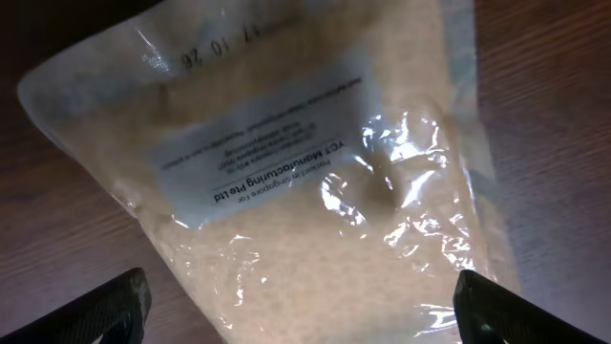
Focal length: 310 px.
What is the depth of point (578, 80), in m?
0.116
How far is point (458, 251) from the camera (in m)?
0.139
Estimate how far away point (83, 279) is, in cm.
15.0
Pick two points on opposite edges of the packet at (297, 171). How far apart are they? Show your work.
Real size ≈ 16.3 cm
Edges: (89, 171), (489, 171)
Size in the image = 489 − 89 = 400 px
